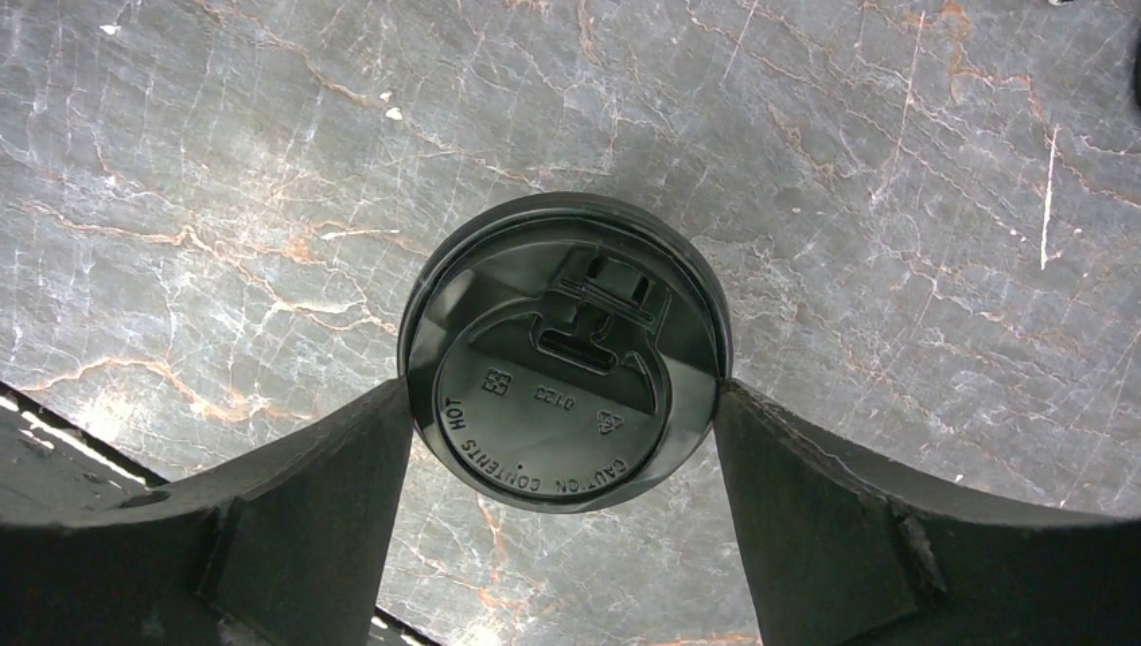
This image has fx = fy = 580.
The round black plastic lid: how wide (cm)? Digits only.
7.9
